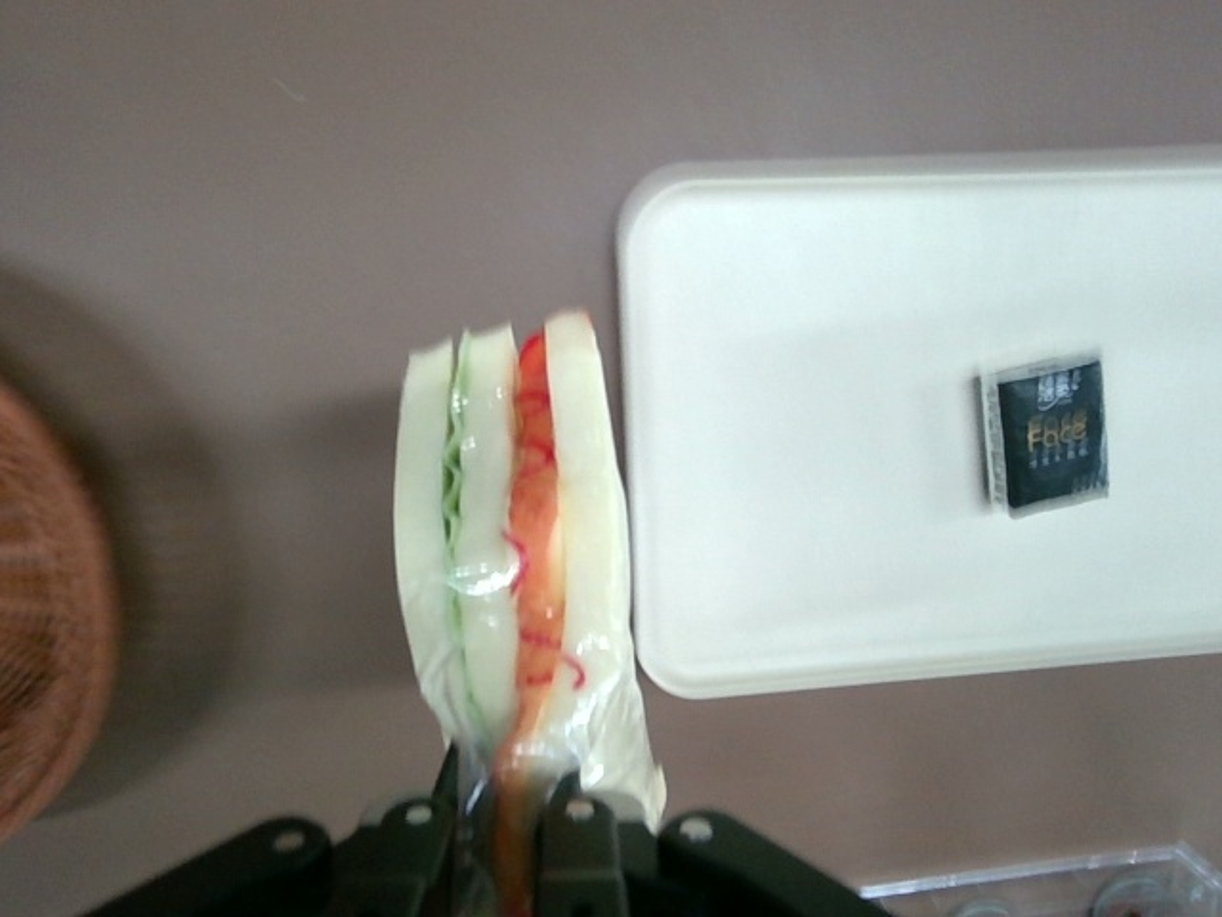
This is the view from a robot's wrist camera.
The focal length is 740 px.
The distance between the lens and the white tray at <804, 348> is 37.2 centimetres.
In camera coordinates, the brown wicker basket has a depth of 35.2 centimetres.
